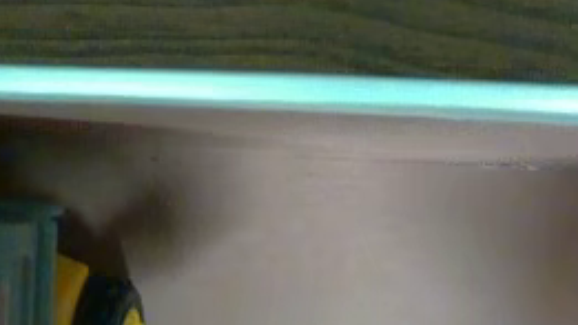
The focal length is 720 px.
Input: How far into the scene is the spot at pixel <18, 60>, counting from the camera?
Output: The camera is 5.7 in from the spot at pixel <18, 60>.
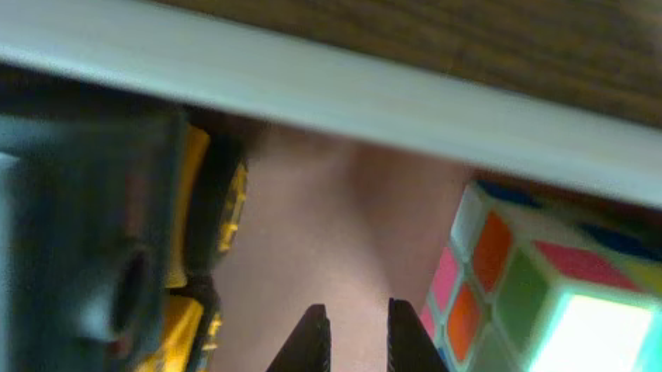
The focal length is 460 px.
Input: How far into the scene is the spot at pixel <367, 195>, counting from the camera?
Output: The camera is 5.1 in from the spot at pixel <367, 195>.
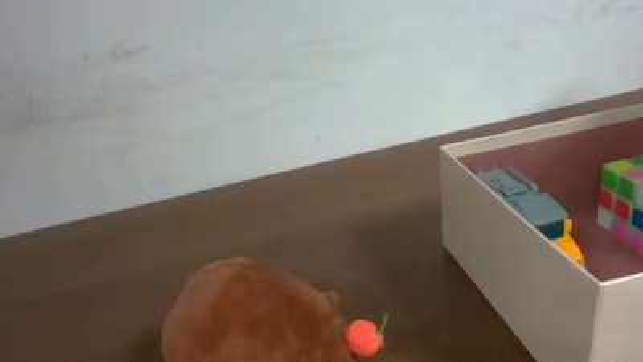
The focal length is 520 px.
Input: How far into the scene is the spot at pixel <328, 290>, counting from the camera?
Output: The camera is 16.3 in from the spot at pixel <328, 290>.
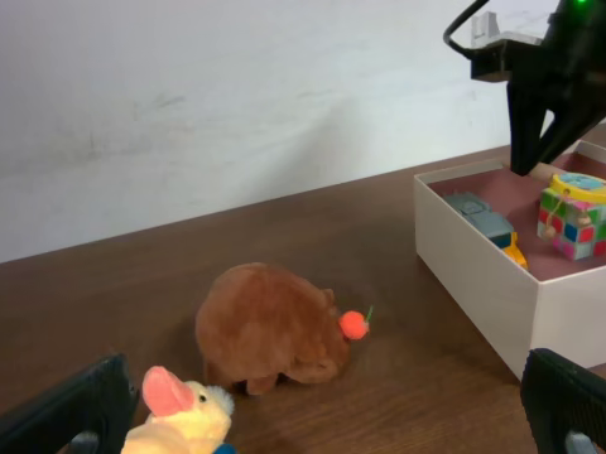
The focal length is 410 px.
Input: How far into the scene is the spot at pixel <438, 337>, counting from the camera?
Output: The camera is 13.1 in from the spot at pixel <438, 337>.
